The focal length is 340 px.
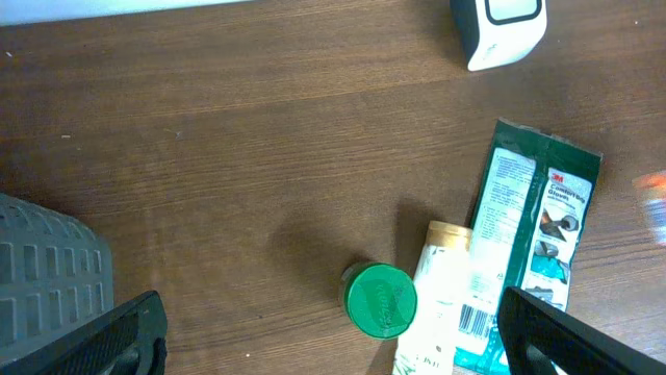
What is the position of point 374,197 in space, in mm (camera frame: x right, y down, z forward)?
(49, 11, 410)

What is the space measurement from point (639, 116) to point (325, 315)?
504mm

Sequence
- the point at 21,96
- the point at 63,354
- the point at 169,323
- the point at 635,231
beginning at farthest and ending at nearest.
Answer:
the point at 635,231, the point at 21,96, the point at 169,323, the point at 63,354

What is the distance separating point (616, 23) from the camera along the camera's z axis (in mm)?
489

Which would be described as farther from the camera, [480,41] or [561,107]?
[561,107]

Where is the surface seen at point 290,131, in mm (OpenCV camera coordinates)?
(-52, -69, 416)

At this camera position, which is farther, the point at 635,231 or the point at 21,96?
the point at 635,231

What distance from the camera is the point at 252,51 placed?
0.431 meters

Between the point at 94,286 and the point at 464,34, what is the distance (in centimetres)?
50.6

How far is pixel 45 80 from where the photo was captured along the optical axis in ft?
1.314

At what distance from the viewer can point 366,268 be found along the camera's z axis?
0.311 meters

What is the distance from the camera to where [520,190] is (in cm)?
41.3

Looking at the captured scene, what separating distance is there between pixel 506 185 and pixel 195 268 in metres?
0.380

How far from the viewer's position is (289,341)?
1.218 feet

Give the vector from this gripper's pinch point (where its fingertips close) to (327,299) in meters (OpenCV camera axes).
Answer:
(-0.006, 0.092, 0.288)

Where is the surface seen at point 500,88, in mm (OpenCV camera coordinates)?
(224, -135, 452)

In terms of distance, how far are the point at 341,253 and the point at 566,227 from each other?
0.276m

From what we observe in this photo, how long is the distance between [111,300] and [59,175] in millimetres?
157

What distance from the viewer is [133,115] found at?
40.2 cm

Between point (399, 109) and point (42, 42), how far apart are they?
0.448m

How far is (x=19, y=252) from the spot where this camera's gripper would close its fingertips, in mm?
241

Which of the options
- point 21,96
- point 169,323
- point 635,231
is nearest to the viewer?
point 169,323

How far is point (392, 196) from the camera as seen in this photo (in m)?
0.412

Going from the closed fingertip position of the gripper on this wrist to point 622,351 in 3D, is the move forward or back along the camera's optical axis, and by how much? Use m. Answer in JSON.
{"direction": "back", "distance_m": 0.032}

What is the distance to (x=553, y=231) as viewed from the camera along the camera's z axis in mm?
404

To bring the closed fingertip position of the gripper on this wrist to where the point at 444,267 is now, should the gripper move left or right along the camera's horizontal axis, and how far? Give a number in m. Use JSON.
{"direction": "right", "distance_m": 0.120}

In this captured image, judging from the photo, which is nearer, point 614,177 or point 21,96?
point 21,96
